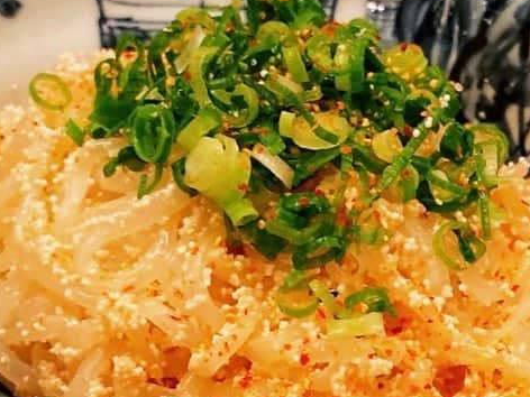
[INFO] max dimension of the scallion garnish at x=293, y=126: 7 centimetres
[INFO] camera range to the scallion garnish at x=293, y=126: 22 centimetres
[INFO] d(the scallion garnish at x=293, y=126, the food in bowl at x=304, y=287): 2 centimetres
